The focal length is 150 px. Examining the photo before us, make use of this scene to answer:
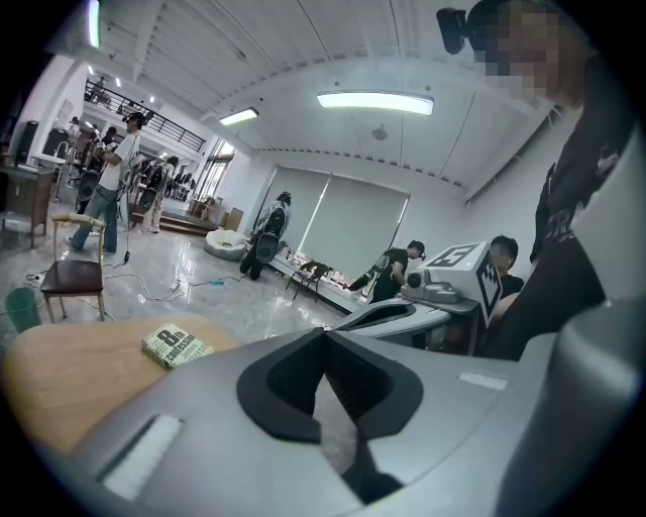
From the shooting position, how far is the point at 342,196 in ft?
10.473

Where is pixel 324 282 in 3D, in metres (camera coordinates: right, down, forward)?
(0.048, 0.549, 3.000)

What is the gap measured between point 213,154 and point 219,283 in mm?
7436

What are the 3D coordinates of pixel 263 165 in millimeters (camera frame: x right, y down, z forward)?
(-1698, -2627, 3928)

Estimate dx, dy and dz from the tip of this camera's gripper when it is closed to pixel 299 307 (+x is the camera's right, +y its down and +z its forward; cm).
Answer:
(-36.9, 78.3, 221.3)

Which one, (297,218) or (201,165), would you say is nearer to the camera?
(297,218)

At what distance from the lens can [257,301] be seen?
6.409ft

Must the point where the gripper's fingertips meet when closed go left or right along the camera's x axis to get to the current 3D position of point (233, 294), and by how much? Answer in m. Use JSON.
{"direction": "left", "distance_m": 1.187}

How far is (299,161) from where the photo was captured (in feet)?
11.449

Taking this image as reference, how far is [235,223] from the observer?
13.455ft

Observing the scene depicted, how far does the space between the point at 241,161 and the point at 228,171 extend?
67.7 centimetres

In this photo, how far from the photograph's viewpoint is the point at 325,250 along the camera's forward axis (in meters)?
3.225

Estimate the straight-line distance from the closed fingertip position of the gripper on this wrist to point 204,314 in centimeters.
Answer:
169.3

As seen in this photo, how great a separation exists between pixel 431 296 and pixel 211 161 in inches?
350.78

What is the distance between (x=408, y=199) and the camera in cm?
265.2

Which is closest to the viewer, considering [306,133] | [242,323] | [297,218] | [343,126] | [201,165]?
[242,323]

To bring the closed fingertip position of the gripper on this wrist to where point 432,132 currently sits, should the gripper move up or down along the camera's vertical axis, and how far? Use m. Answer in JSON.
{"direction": "up", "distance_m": 1.695}

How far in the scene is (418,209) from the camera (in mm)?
2462

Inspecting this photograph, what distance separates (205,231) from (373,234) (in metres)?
4.288

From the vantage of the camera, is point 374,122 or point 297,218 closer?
point 374,122

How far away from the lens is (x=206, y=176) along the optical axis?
5.596 m

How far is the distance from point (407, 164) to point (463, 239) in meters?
1.709

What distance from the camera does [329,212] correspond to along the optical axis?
3.272 meters

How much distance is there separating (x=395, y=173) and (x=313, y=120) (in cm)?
182.8

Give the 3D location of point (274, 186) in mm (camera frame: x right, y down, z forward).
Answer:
(-1335, -1907, 3929)

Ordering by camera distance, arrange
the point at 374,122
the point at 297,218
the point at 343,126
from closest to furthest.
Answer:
the point at 374,122 → the point at 343,126 → the point at 297,218
